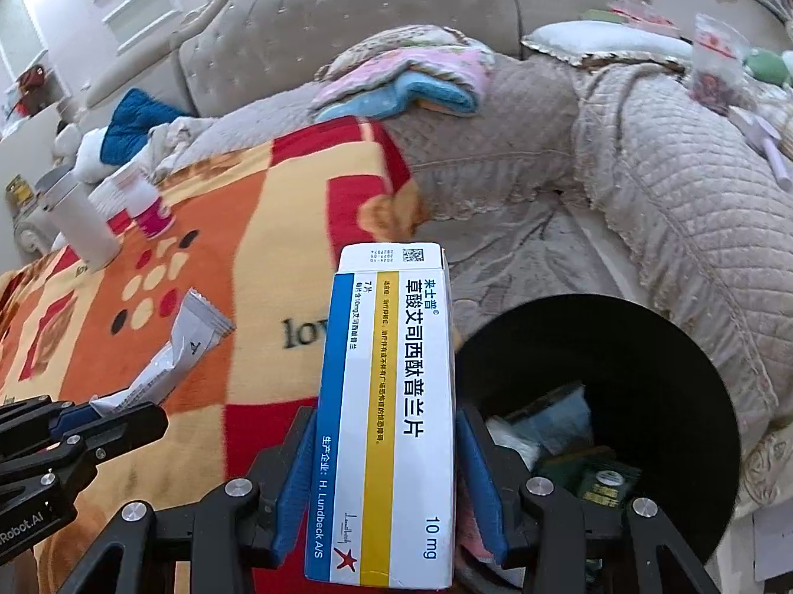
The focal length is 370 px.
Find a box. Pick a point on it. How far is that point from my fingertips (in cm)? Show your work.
Where the fingertips would meet: pixel (384, 426), depth ≈ 12.9 cm
Box: pixel (379, 525), depth ≈ 9.2 cm
Ahead = object depth − fingertip depth = 9.2 − 12.9 = -3.7 cm
Right of the fingertips ≈ -0.2 cm
Down from the fingertips ≈ 2.0 cm
Total distance = √(ahead² + right² + down²) = √((-3.7)² + (-0.2)² + 2.0²) = 4.2 cm
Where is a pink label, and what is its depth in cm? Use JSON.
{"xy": [153, 219], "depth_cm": 39.0}
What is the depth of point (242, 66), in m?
1.185
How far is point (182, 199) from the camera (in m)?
0.455
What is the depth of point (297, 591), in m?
0.129
